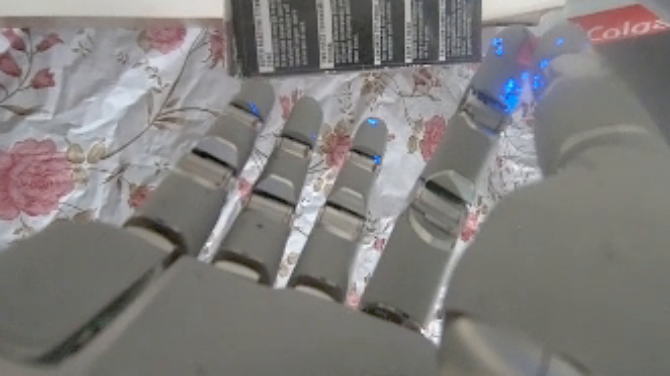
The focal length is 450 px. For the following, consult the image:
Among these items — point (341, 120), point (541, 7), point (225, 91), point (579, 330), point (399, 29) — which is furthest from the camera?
point (341, 120)

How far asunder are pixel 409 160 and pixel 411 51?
53.9 cm

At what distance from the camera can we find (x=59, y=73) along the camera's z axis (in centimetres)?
50.1

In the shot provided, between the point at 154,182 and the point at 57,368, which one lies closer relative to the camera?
the point at 57,368

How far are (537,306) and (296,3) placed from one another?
179 millimetres

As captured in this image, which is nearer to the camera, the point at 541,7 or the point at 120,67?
the point at 541,7

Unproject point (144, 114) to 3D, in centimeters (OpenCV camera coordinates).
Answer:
(-22.6, -8.2, 55.3)

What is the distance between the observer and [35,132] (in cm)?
49.6

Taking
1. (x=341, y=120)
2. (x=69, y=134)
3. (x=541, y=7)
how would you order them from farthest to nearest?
(x=341, y=120) → (x=69, y=134) → (x=541, y=7)

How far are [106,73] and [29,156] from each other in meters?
0.114

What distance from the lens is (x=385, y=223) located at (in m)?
0.743

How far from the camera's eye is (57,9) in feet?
0.846

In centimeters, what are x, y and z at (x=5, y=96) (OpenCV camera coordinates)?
(-33.7, -8.8, 48.0)

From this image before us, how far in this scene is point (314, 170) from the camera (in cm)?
66.3

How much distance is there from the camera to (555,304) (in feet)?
0.157

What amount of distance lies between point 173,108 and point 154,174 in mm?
79

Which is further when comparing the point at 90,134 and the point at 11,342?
the point at 90,134

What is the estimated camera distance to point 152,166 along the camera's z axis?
56.5 cm

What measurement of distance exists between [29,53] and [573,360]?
0.575m

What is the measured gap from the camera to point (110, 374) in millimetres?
56

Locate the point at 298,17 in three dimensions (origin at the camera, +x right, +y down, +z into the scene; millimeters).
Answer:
(-16, -70, 201)

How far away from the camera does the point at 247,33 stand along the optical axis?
19.6 centimetres

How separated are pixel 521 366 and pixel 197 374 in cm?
3.9
